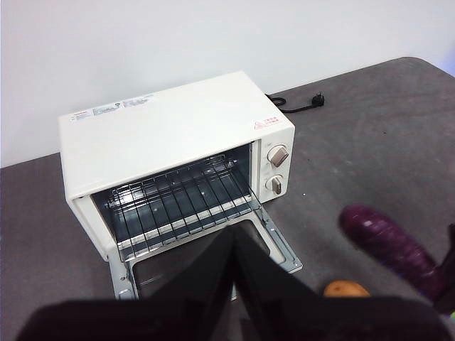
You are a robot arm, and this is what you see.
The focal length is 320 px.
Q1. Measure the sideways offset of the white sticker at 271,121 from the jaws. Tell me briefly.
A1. About 6.2 centimeters right.

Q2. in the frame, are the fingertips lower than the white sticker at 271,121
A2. Yes.

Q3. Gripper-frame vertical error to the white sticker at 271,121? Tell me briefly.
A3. The gripper should go 3.8 centimeters down.

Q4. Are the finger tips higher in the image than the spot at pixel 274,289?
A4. Yes.

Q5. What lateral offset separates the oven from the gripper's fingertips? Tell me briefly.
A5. From here, 9.3 centimeters left.

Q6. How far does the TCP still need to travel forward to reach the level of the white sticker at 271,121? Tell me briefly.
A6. 42.3 centimeters forward.

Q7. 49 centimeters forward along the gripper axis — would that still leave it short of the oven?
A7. No

